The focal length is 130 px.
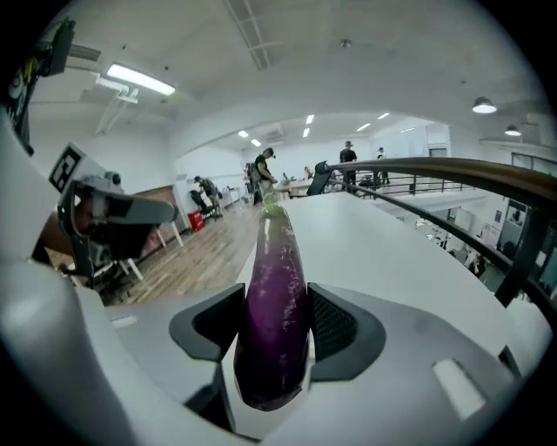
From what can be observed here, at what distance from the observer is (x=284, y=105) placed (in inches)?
91.14

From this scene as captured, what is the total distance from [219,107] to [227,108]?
22.1 cm

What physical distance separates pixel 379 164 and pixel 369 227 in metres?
0.501

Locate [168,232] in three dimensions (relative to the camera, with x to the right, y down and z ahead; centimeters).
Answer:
(-311.0, 29.8, 307.5)

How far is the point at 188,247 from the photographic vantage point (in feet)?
8.496

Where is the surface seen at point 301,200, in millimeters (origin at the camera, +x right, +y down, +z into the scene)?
(191, -173, 1069)

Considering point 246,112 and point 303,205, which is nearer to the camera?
point 303,205

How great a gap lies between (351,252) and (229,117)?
359.2cm

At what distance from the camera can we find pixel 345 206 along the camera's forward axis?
77.2 cm

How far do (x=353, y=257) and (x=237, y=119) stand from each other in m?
3.482

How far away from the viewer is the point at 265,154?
8.607 feet

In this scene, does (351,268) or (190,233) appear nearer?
(351,268)

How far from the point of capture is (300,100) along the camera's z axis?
2224 mm

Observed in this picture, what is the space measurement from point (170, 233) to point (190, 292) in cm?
269.5

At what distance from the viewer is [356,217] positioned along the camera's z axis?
0.595m

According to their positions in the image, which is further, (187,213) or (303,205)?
(187,213)

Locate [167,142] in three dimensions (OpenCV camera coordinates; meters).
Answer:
(-3.299, -2.357, 2.858)

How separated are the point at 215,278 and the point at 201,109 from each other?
3862mm

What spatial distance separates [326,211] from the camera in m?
0.751

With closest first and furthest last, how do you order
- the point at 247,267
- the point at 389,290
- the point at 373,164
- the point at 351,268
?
the point at 389,290
the point at 351,268
the point at 247,267
the point at 373,164

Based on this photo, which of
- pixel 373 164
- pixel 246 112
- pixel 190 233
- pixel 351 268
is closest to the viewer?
pixel 351 268

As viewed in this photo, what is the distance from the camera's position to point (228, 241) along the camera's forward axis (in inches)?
102.44

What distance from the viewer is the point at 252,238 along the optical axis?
2575mm
